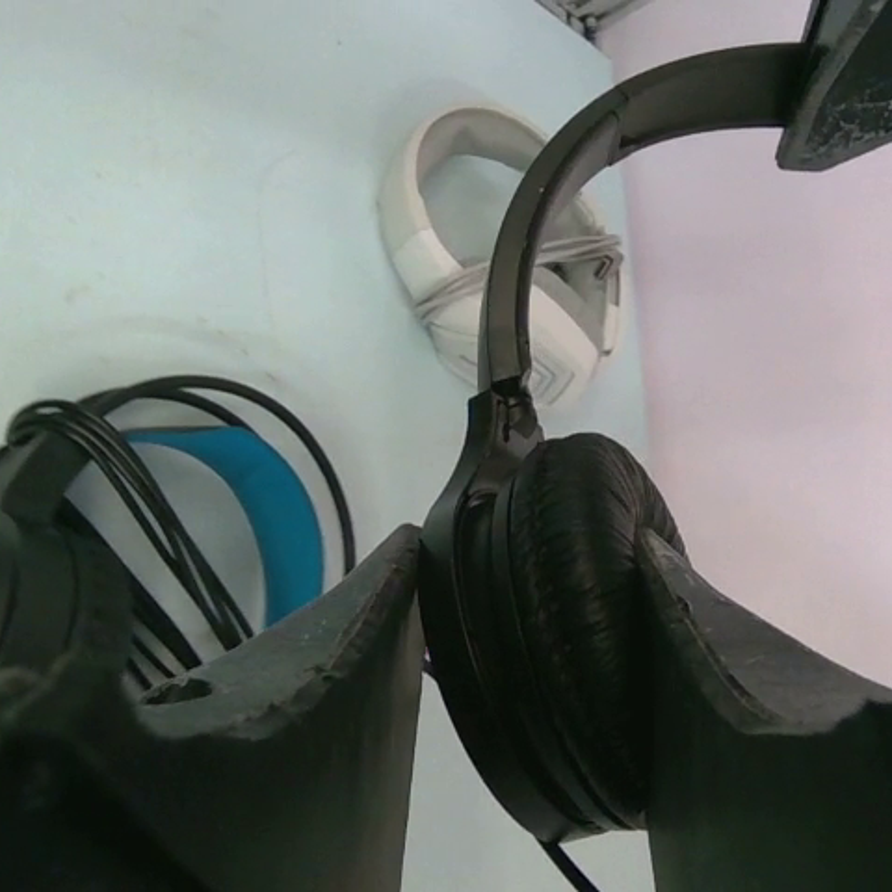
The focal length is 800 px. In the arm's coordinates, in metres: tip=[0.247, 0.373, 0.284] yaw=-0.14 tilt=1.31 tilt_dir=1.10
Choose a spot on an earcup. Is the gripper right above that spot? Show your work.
Earcup: pixel (584, 493)
Going straight down, the gripper lands at: (105, 598)
Error right in the image ≈ -0.014 m, ignoring height (the point only appears right of the landing spot because of the viewpoint)
Error up in the image ≈ 0.004 m
Image right, in the arm's axes = (cos(yaw), sin(yaw)) = (cos(-0.14), sin(-0.14)) = (0.990, -0.140)
Image up, in the arm's axes = (-sin(yaw), cos(yaw)) = (0.140, 0.990)
Move = error right * image right + error up * image up = -0.014 * (0.990, -0.140) + 0.004 * (0.140, 0.990) = (-0.013, 0.006) m
Target = tip + move = (0.247, 0.373) + (-0.013, 0.006) = (0.234, 0.379) m
Distance to move = sqrt((-0.013)^2 + 0.006^2) = 0.014 m
Lined up (within 0.02 m)? 0.014 < 0.02, so yes
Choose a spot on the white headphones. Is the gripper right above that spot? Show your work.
White headphones: pixel (573, 324)
Going straight down, the gripper lands at: (105, 598)
Error right in the image ≈ 0.250 m
Error up in the image ≈ 0.181 m
Image right, in the arm's axes = (cos(yaw), sin(yaw)) = (cos(-0.14), sin(-0.14)) = (0.990, -0.140)
Image up, in the arm's axes = (-sin(yaw), cos(yaw)) = (0.140, 0.990)
Move = error right * image right + error up * image up = 0.250 * (0.990, -0.140) + 0.181 * (0.140, 0.990) = (0.273, 0.144) m
Target = tip + move = (0.247, 0.373) + (0.273, 0.144) = (0.520, 0.517) m
Distance to move = sqrt(0.273^2 + 0.144^2) = 0.309 m
Lined up (within 0.02 m)? 0.309 >= 0.02, so no
